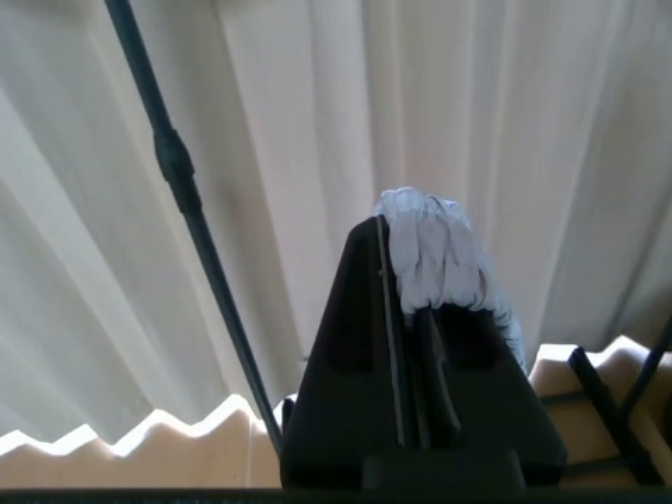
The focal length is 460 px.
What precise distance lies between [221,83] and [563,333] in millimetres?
951

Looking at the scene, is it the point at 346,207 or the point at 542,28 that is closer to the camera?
the point at 542,28

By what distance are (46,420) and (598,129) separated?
1.31 metres

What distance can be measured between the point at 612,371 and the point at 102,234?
117.9 centimetres

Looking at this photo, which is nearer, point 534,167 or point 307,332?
point 534,167

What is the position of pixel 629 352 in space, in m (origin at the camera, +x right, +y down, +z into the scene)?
(0.748, 0.255, 1.106)

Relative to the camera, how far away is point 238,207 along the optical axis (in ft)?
2.53

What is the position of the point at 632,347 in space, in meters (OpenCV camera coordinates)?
(0.750, 0.243, 1.097)

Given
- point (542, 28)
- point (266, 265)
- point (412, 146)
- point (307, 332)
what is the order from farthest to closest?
point (307, 332) → point (266, 265) → point (412, 146) → point (542, 28)

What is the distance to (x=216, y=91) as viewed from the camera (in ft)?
2.15

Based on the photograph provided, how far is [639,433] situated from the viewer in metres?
0.99

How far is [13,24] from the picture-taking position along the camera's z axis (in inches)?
21.75

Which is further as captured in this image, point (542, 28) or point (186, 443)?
point (186, 443)

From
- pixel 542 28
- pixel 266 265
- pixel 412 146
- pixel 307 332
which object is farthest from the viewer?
pixel 307 332

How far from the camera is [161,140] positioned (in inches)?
18.34

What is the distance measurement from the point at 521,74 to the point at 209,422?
1037 mm

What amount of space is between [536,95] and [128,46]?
0.56m

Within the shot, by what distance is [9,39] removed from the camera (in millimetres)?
558

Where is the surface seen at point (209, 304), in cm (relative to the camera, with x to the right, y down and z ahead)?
(-25.3, 10.6, 93.3)

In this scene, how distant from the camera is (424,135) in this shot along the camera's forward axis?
2.295 feet

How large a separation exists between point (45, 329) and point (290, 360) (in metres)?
0.50

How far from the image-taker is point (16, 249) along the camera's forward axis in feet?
2.56

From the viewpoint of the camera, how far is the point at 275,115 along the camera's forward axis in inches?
27.53
